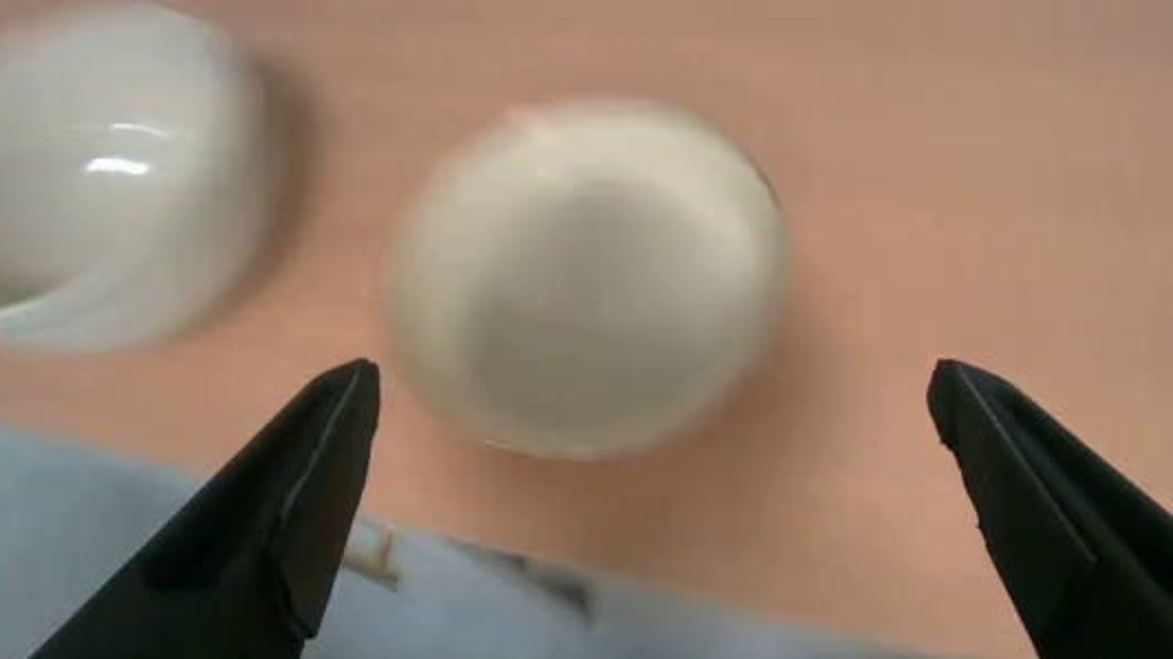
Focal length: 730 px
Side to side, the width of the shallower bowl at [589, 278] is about 14.3 centimeters.
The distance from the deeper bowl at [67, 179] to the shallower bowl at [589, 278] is 23.4 centimeters.
